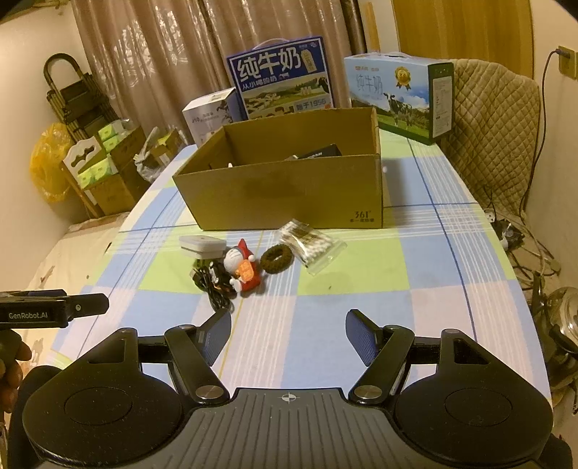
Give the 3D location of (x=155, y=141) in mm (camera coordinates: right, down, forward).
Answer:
(-711, -578, 1229)

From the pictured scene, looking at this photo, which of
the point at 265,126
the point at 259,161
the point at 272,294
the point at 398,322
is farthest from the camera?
the point at 259,161

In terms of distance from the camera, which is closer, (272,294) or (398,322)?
(398,322)

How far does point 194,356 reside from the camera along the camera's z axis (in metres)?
0.072

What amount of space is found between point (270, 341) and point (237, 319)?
0.192 ft

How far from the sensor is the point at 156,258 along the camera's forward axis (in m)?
0.476

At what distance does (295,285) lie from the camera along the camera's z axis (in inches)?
14.24

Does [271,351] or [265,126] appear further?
[265,126]

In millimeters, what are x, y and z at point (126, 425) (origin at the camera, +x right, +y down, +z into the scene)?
(-34, 37, 40)

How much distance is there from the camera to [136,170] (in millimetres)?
1246

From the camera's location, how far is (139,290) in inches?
16.63

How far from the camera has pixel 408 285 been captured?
31.8 centimetres

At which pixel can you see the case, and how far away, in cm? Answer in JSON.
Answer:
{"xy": [202, 245], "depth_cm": 39.0}

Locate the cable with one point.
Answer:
(208, 286)

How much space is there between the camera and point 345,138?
0.508 metres

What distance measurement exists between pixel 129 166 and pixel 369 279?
4.446ft

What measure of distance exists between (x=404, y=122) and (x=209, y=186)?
48.6 centimetres

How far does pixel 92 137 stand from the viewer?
1.290 meters

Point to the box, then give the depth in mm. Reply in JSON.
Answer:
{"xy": [289, 188], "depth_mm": 380}

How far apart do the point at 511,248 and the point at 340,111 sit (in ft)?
2.207

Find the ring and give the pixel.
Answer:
(276, 257)
